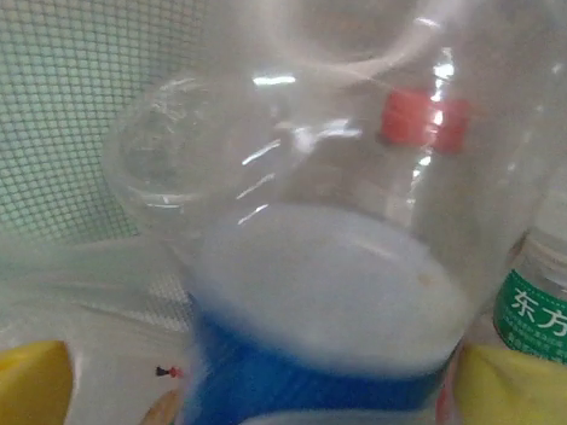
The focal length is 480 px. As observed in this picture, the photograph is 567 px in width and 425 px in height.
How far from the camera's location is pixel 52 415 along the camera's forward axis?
0.285 ft

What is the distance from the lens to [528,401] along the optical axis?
0.244 feet

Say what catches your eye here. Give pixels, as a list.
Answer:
- red-capped bottle [424,117]
- blue-labelled bottle [322,378]

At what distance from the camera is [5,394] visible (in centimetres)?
7.1

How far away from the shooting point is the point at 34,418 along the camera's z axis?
0.263 ft

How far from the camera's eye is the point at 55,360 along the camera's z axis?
87 mm
